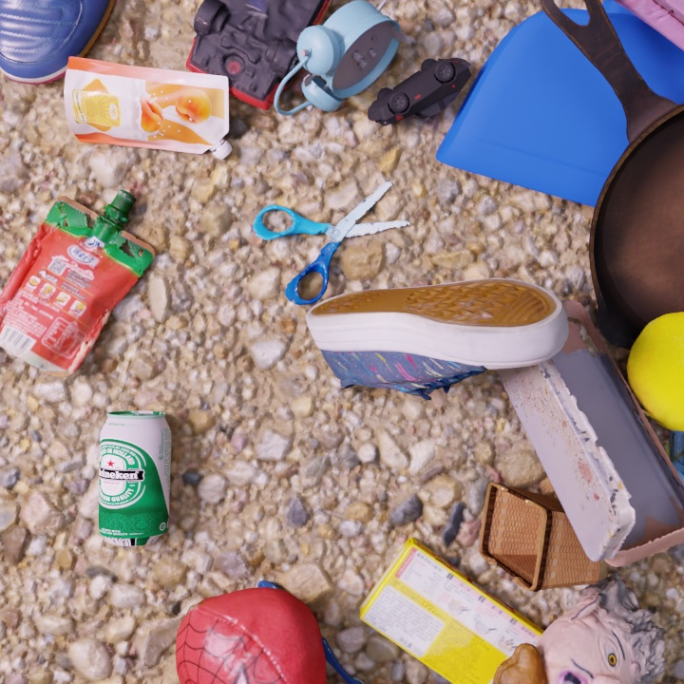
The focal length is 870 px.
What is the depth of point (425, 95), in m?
0.692
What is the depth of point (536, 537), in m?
0.657
